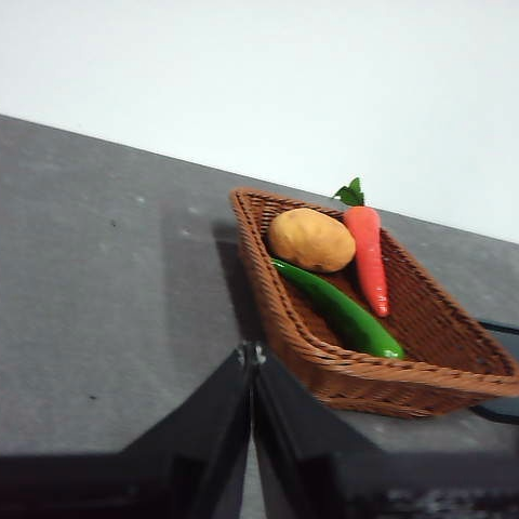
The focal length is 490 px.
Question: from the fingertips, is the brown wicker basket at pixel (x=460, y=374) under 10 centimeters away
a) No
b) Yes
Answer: a)

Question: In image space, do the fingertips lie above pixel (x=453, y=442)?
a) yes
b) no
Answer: a)

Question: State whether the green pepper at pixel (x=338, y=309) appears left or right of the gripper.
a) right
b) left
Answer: a)

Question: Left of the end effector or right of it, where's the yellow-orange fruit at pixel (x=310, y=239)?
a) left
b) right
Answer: b)

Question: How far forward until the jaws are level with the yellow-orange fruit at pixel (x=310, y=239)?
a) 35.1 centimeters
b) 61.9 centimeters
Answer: a)

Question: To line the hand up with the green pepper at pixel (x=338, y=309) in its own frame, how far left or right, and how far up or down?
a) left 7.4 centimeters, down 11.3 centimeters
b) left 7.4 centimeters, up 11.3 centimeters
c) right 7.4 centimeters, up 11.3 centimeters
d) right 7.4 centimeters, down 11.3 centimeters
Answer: d)

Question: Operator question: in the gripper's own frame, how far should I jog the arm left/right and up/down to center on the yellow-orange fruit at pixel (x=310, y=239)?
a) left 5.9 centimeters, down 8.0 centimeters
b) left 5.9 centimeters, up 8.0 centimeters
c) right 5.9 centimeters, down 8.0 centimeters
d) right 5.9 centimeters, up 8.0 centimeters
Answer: c)

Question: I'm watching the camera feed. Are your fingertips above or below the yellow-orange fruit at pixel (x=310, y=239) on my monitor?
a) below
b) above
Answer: a)

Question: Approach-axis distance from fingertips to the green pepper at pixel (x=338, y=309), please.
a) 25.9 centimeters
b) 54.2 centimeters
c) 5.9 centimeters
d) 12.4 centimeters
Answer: a)

